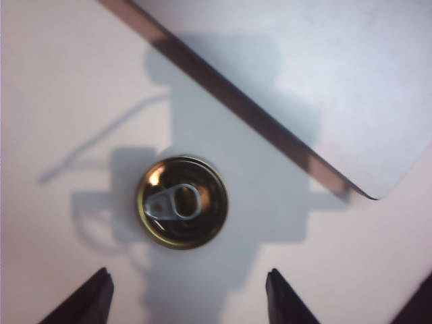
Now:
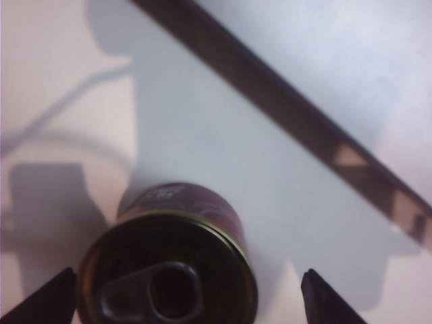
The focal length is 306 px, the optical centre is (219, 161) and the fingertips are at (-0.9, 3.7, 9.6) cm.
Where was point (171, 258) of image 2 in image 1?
[184, 183]
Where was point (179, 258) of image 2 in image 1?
[189, 183]
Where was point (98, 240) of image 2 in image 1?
[146, 173]
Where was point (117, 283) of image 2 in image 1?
[155, 197]
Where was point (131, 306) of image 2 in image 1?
[162, 210]
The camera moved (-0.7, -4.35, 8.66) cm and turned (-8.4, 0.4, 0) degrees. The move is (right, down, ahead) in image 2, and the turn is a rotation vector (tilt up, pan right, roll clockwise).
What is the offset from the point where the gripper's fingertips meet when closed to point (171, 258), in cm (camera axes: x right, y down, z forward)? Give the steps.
Same point in image 1: (184, 183)
Lens distortion: small
Without the rotation = (184, 183) rotated by (8.4, -0.4, 0) degrees = (182, 138)
Shift in y = 138 - 258 = -120 px
Pixels from centre = 138 - 161 = -23 px
Depth = (focal length × move down - pixels from centre × move ahead) / shift = (306 × (-4.35) - (-23) × 8.66) / (-120) = (-1331.1 - (-199.18)) / (-120) = -1131.92 / (-120) = 9.4 cm
Right of the camera = (x - centre x) × depth / focal length = (171 - 219) × 9.4 / 306 = -1.5 cm
Down from the camera = (y - centre y) × depth / focal length = (258 - 161) × 9.4 / 306 = 3.0 cm
From the fingertips = (right, down, depth) - fingertips = (-1.5, 3.0, 9.4) - (-0.9, 3.7, 9.6) = (-0.6, -0.7, -0.2) cm
Between the fingers? yes
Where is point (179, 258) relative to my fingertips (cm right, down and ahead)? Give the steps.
Same point in image 1: (189, 183)
Lens distortion: small
Without the rotation = (189, 183) rotated by (8.4, -0.4, 0) degrees = (187, 138)
Shift in y = 138 - 258 = -120 px
Pixels from centre = 138 - 161 = -23 px
Depth = (focal length × move down - pixels from centre × move ahead) / shift = (306 × (-4.35) - (-23) × 8.66) / (-120) = (-1331.1 - (-199.18)) / (-120) = -1131.92 / (-120) = 9.4 cm
Right of the camera = (x - centre x) × depth / focal length = (179 - 219) × 9.4 / 306 = -1.2 cm
Down from the camera = (y - centre y) × depth / focal length = (258 - 161) × 9.4 / 306 = 3.0 cm
From the fingertips = (right, down, depth) - fingertips = (-1.2, 3.0, 9.4) - (-0.9, 3.7, 9.6) = (-0.3, -0.7, -0.2) cm
Between the fingers? yes
